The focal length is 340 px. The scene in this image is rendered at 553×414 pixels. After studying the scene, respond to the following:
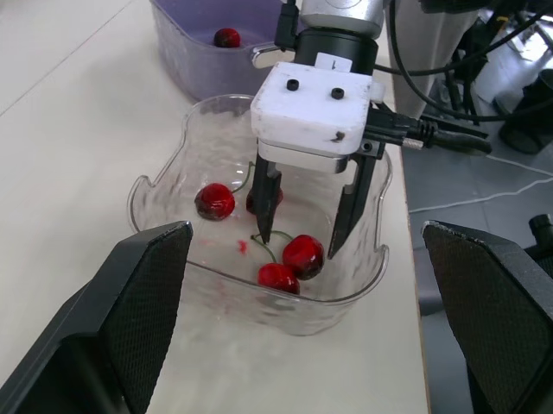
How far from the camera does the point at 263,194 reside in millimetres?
222

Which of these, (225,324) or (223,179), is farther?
(223,179)

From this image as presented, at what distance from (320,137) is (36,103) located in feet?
1.062

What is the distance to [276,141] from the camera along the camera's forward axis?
0.139m

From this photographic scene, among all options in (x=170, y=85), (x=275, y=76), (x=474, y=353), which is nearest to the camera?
(x=474, y=353)

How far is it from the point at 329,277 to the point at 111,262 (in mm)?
209

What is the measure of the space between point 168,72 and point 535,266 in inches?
15.84

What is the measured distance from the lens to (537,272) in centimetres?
6.7

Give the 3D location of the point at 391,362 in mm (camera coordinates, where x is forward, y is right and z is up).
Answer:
(228, 77, -105)

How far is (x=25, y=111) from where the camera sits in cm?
31.5

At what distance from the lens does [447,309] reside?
88mm

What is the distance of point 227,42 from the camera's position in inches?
15.88

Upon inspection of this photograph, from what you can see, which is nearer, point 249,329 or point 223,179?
point 249,329

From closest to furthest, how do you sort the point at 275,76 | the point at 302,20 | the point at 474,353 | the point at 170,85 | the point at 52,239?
1. the point at 474,353
2. the point at 275,76
3. the point at 302,20
4. the point at 52,239
5. the point at 170,85

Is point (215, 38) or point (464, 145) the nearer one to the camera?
point (464, 145)

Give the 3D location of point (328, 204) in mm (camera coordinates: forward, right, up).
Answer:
(303, 45, 2)

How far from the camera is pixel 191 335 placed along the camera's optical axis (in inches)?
8.45

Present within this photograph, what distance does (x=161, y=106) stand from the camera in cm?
34.7

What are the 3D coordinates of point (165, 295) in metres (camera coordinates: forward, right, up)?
(0.079, -0.026, -0.021)

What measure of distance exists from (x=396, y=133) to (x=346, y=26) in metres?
0.069

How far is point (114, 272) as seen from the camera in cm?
6.5

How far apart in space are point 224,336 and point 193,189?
12.5 centimetres

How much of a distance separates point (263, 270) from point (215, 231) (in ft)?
0.189
